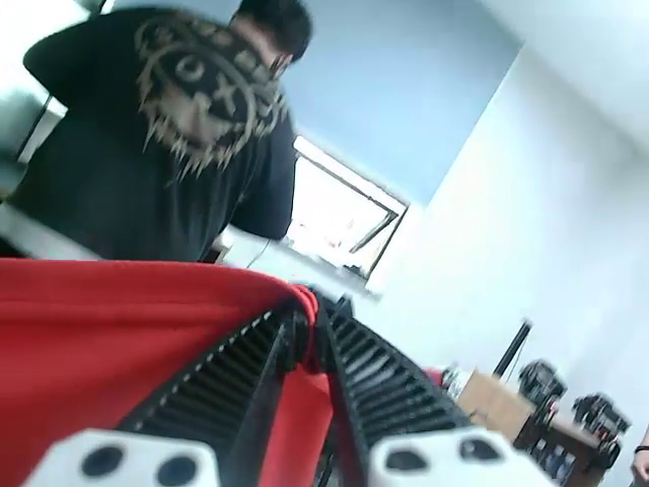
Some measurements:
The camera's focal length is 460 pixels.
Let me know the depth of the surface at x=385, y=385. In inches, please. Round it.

4

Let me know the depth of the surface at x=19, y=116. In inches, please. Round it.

69

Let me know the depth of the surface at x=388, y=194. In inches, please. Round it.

97

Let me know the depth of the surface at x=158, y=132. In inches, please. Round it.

28

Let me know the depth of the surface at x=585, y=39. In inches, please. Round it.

92

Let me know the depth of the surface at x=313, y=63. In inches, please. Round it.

89

